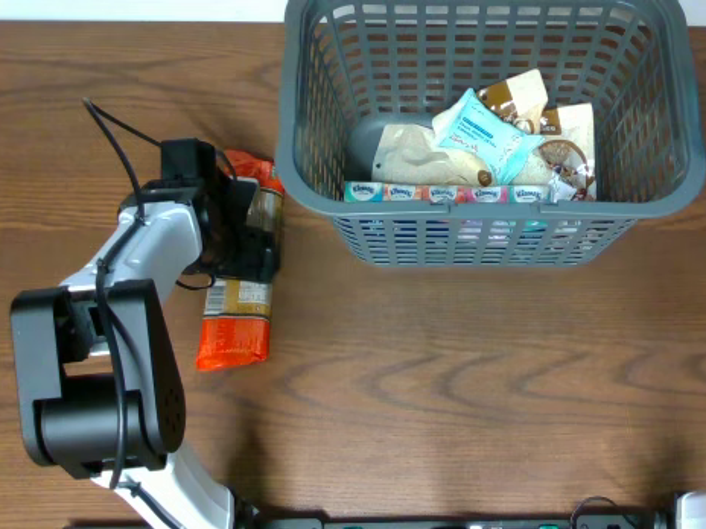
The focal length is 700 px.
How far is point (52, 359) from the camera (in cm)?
46.7
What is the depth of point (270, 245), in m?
0.871
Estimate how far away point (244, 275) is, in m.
0.840
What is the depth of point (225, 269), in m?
0.842
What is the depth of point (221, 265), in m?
0.817
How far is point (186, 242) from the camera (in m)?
0.634
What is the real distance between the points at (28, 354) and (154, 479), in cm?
13.3
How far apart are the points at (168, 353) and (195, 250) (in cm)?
17.0
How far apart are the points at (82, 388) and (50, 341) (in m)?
0.039
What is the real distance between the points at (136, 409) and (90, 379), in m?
0.048
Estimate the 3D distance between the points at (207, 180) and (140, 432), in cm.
35.9
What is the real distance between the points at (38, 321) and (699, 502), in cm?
57.9
